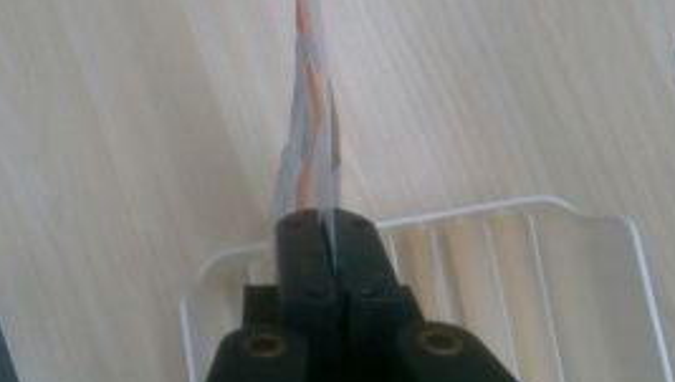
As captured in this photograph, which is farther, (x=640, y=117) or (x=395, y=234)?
(x=640, y=117)

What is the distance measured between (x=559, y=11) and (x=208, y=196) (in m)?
0.27

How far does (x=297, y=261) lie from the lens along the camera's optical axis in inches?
3.57

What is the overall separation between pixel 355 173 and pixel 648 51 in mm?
214

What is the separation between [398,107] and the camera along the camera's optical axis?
14.89 inches

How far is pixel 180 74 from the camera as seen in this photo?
368 millimetres

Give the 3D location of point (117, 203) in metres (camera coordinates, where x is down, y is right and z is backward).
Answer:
(0.008, -0.147, -0.354)

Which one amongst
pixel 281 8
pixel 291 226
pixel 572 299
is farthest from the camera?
pixel 281 8

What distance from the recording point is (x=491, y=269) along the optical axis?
1.200ft

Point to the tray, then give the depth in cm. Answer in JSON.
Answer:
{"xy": [542, 279], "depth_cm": 36.3}

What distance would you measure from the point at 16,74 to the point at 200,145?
0.14m

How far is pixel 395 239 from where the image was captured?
0.36 meters

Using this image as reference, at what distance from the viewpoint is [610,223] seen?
30.5 cm

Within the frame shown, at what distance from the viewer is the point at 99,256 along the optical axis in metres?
0.35

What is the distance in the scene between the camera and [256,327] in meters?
0.07

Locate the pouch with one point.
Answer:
[309,112]

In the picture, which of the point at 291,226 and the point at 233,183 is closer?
the point at 291,226

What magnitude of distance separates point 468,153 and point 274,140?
0.425 ft

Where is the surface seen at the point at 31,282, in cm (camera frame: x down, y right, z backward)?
(6.0, -20.4, -34.2)
